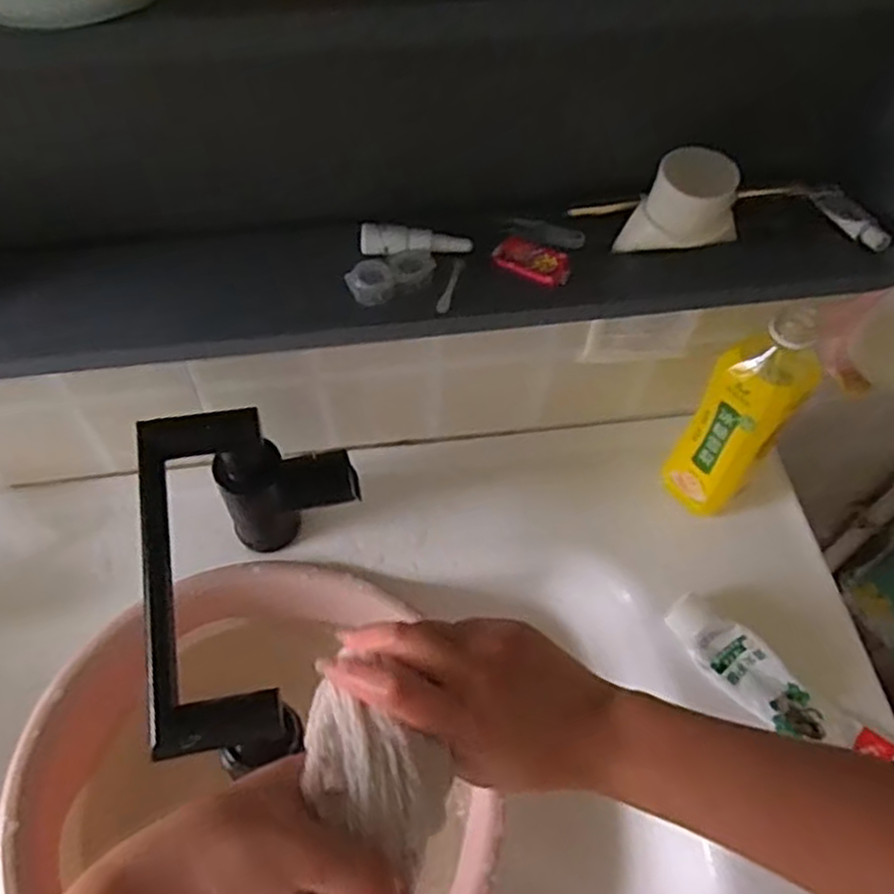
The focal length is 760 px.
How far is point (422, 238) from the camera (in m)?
0.421
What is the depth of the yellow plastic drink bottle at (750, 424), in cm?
57.2
